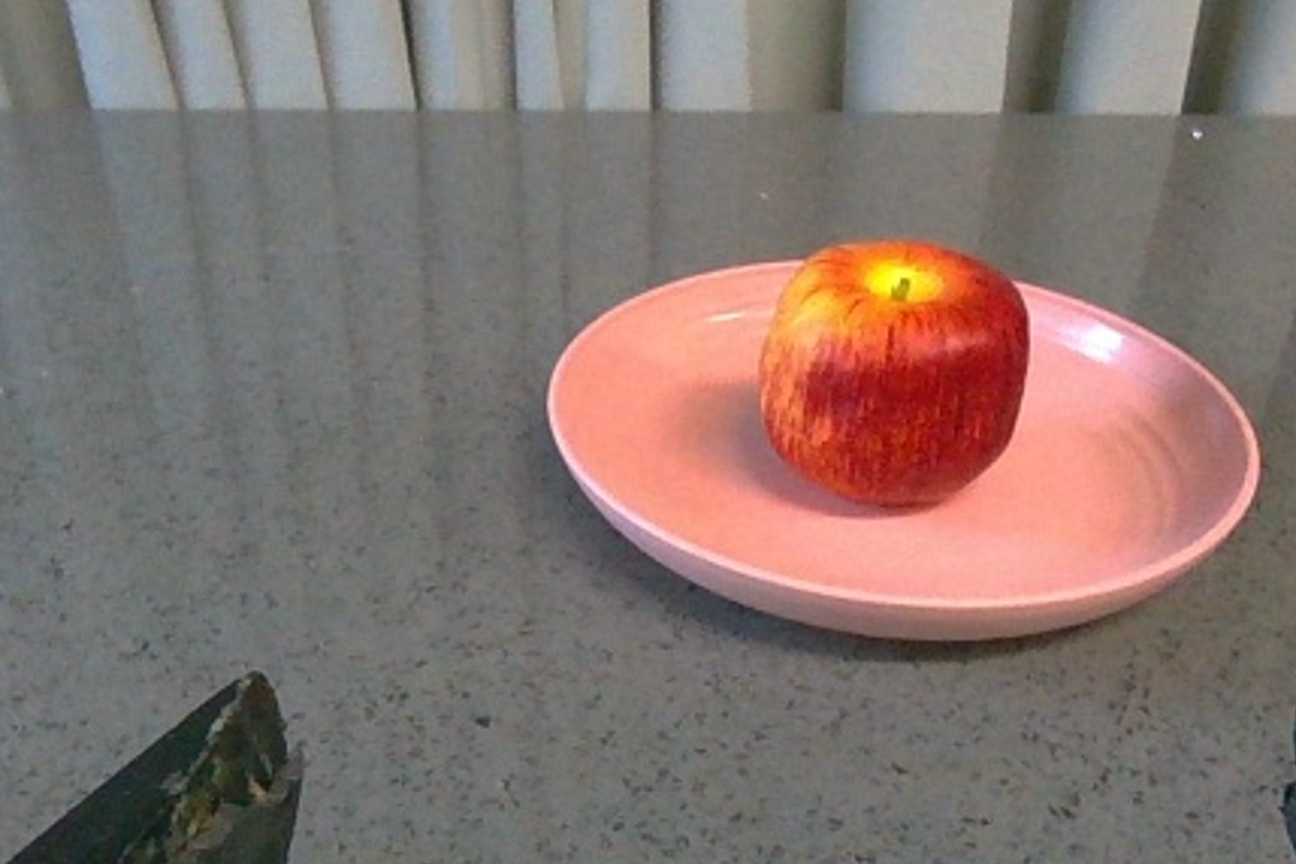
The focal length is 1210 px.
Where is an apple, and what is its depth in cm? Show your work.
Position in the image: (898, 336)
Endpoints: (764, 339), (1019, 403)
Size in the image = sqrt((1019 - 764)^2 + (403 - 339)^2) = 263 px
True size: about 6.7 cm
Distance from the camera = focal length * true size / size in the image = 1210 * 6.7 / 263 = 30.8 cm
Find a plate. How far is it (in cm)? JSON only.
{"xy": [1122, 481], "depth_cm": 34.1}
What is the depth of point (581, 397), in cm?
34.8
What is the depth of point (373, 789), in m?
0.248
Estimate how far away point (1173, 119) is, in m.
0.716
